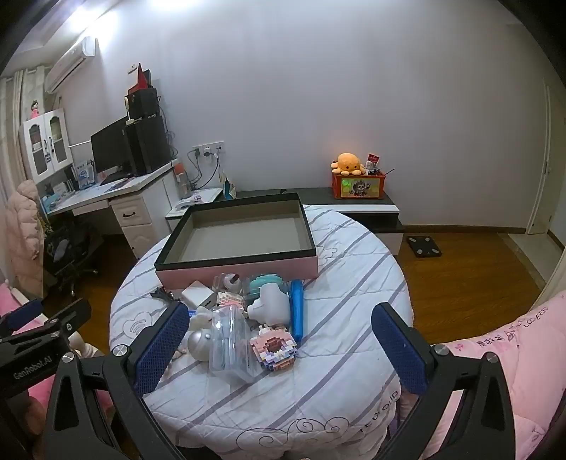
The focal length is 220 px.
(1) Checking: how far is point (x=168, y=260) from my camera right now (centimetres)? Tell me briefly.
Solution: From the viewpoint of this photo, point (x=168, y=260) is 38.4 cm away.
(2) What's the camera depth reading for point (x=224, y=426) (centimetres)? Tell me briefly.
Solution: From the viewpoint of this photo, point (x=224, y=426) is 17.2 cm away.
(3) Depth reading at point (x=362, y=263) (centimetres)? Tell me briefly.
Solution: From the viewpoint of this photo, point (x=362, y=263) is 37.1 cm away.
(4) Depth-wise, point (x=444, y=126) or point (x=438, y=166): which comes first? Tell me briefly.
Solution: Between point (x=444, y=126) and point (x=438, y=166), the one more in the foreground is point (x=444, y=126).
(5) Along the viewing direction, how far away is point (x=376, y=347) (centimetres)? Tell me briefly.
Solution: The distance between the lens and point (x=376, y=347) is 23.6 cm.
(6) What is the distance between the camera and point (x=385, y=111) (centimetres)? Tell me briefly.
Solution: The estimated depth of point (x=385, y=111) from the camera is 113.7 cm.
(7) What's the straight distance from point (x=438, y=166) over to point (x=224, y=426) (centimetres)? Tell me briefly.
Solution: The straight-line distance between point (x=438, y=166) and point (x=224, y=426) is 187.4 cm.
